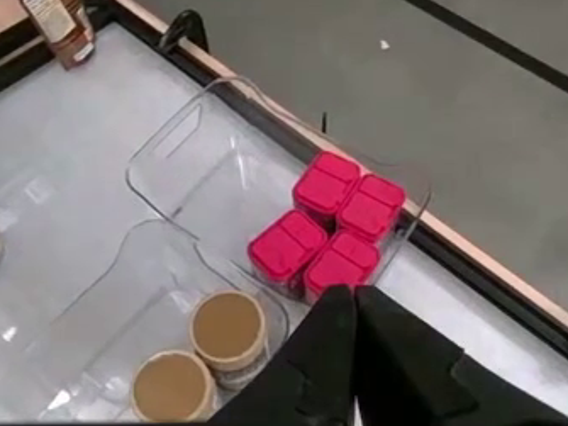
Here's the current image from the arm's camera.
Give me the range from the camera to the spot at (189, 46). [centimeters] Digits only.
72.8
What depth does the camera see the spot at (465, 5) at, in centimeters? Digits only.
212.4
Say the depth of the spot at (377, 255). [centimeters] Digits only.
48.6
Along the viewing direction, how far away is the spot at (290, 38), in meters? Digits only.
2.042
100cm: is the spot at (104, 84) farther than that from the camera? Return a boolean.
False
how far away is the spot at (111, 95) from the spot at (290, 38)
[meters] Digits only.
1.445
